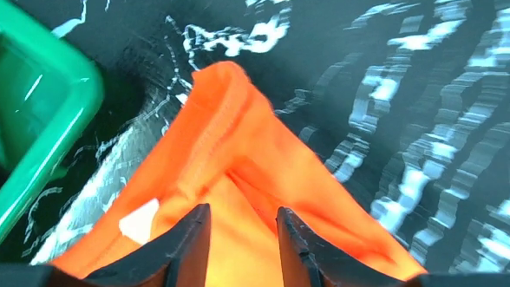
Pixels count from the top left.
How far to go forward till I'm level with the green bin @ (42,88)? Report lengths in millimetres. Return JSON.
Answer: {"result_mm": 82}
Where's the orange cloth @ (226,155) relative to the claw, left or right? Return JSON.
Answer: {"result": "left"}
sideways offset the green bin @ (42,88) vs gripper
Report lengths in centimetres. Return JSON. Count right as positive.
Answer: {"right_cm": -12.0}
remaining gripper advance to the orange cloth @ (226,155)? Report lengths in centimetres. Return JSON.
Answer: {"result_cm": 5.9}
